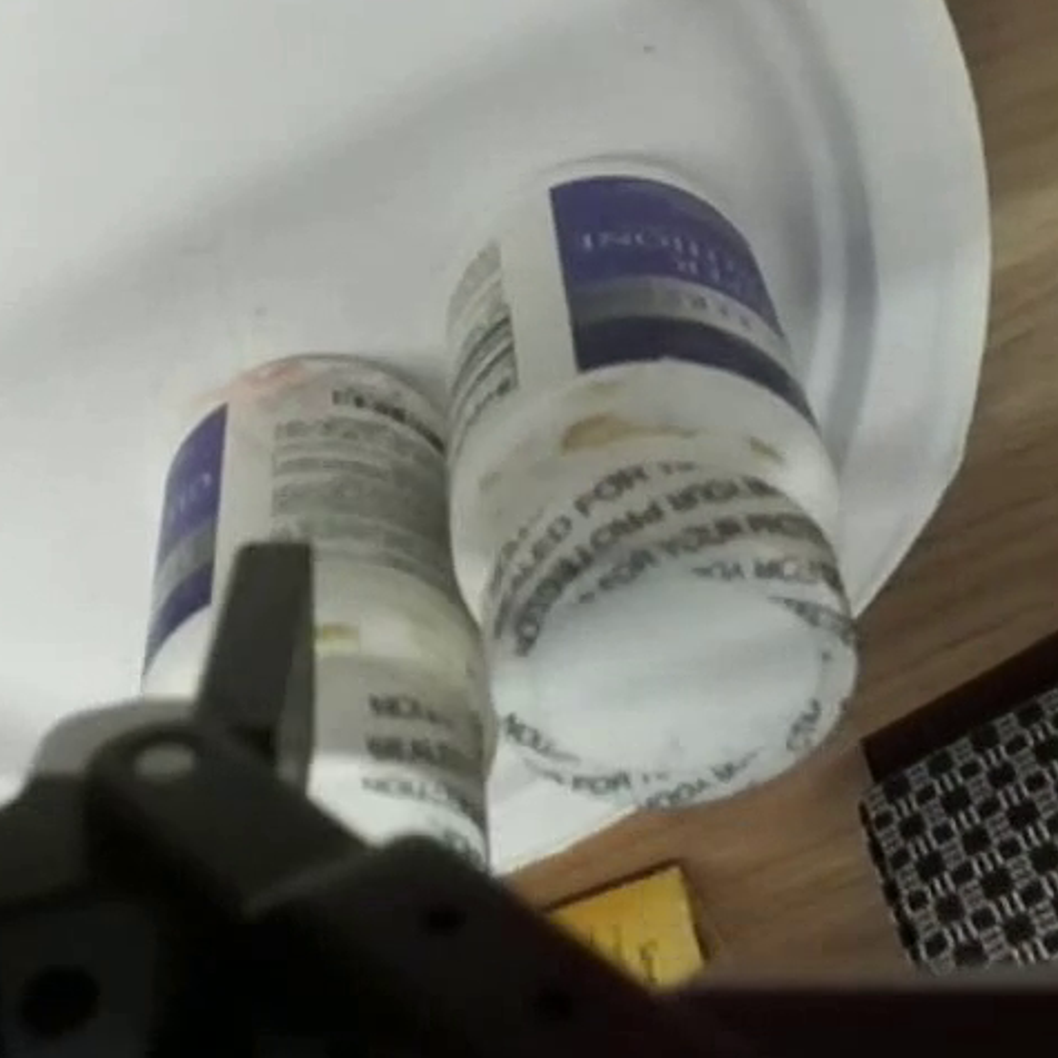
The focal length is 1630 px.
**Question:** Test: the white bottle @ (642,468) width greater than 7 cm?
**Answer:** No

